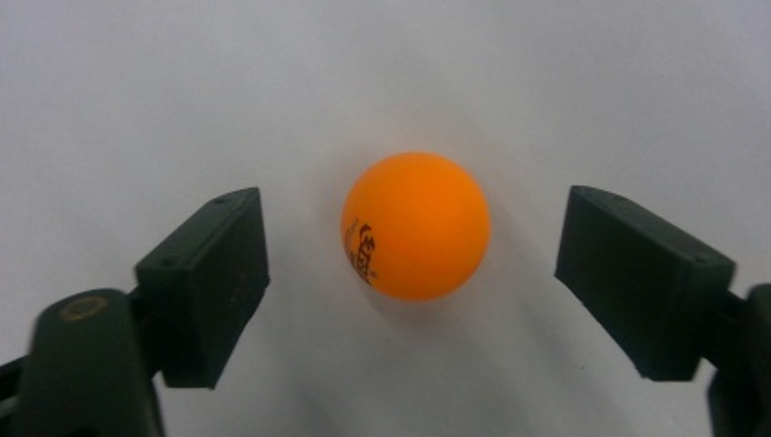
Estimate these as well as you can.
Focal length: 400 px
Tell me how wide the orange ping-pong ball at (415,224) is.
The orange ping-pong ball at (415,224): about 38 mm.
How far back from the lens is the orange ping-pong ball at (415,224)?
The depth is 93 mm.
